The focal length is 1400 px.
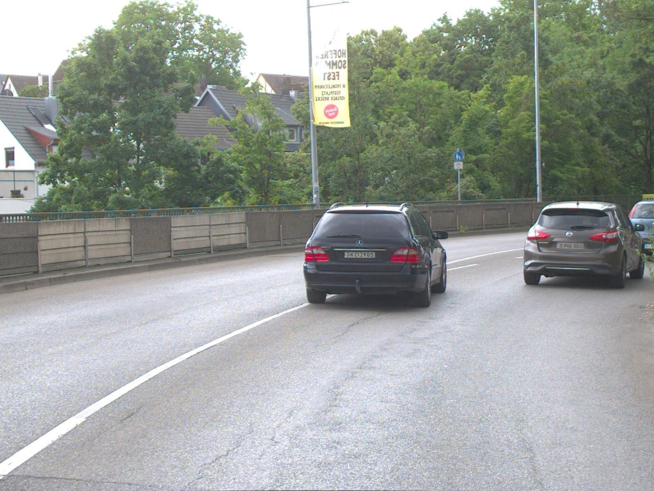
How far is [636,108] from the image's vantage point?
7897 centimetres

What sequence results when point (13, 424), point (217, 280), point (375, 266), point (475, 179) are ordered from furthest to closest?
1. point (475, 179)
2. point (217, 280)
3. point (375, 266)
4. point (13, 424)

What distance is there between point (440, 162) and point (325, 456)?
52.9m

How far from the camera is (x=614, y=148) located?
7266cm

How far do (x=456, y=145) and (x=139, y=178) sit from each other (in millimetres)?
29054

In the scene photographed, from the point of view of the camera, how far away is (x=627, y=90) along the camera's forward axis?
7619cm

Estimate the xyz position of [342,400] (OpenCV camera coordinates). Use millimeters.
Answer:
(128, 1274, 11573)

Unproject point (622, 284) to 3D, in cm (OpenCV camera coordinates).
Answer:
(526, 69, 2501)

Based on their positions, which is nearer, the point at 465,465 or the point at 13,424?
the point at 465,465

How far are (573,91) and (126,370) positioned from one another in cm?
5980

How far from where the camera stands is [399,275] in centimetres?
1921

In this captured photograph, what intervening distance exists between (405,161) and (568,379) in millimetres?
52541

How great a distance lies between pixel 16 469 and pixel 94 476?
1.58 ft

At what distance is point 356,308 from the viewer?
66.2 feet

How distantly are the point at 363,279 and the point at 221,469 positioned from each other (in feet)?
35.5

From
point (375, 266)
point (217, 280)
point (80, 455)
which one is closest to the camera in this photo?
point (80, 455)

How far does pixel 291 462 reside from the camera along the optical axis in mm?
8725

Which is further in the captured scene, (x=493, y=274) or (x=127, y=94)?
(x=127, y=94)

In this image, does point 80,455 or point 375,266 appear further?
point 375,266

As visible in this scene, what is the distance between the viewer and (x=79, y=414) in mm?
10257

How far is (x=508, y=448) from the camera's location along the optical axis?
922 cm

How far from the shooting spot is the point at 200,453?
8.92 m

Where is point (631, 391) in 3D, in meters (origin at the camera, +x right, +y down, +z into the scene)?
(2.62, 1.25, 12.12)
